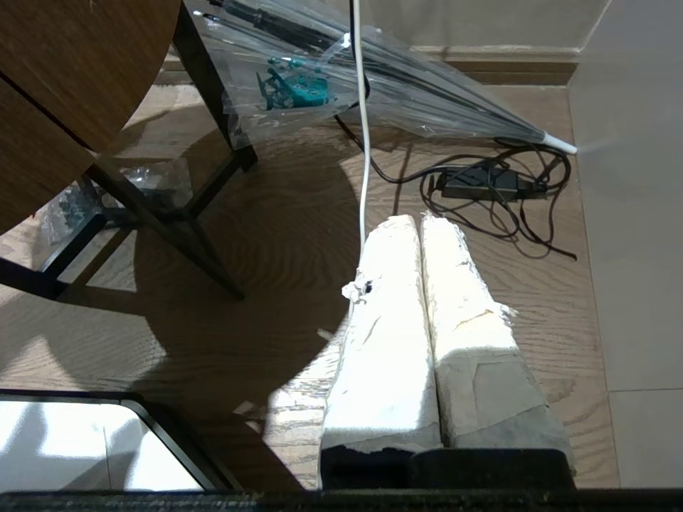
Depth check: which is nearer the camera, the point at (590, 360) or the point at (218, 230)?
(1) the point at (590, 360) (2) the point at (218, 230)
(1) the point at (590, 360)
How far does the point at (50, 404) lie from the point of view of this shot?
(1) 62.3 centimetres (2) 41.1 centimetres
(2) 41.1 centimetres
The point at (407, 172) — depth?
(1) 33.8 centimetres (2) 73.1 centimetres (3) 15.7 centimetres
(2) 73.1 centimetres
Camera-to-point at (303, 327) range?
(1) 117.0 centimetres (2) 204.9 centimetres (3) 359.1 centimetres (4) 66.7 centimetres
(4) 66.7 centimetres
what is distance between the point at (50, 404) and the point at (407, 172)
(1) 54.8 centimetres (2) 38.5 centimetres (3) 19.1 centimetres (4) 27.1 centimetres
(1) 54.8 centimetres
If you stretched a string from the point at (590, 360) straight to the point at (535, 262), how long would it be?
(1) 6.2 centimetres (2) 15.6 centimetres (3) 9.9 centimetres (4) 24.8 centimetres
(2) 15.6 centimetres
So how far away from us is the point at (535, 262) in this picture?
(1) 32.7 centimetres (2) 65.7 centimetres (3) 8.1 centimetres (4) 16.3 centimetres
(2) 65.7 centimetres
What's the distance from my viewpoint to the point at (230, 255)?
(1) 70.9 centimetres (2) 182.7 centimetres (3) 113.8 centimetres
(1) 70.9 centimetres
